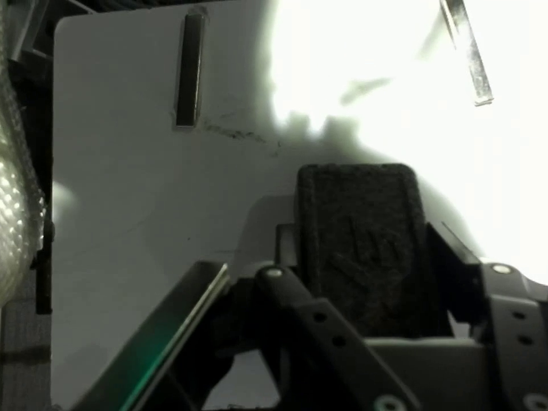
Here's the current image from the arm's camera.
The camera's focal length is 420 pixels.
Which is nearer to the camera, would you say: the spot at <70, 85> or the spot at <218, 331>?
the spot at <218, 331>
From this vantage point, how far off is the spot at <102, 245>?
20.9 cm
Give me the range from the camera to the white board @ <154, 177>.
21.1 cm
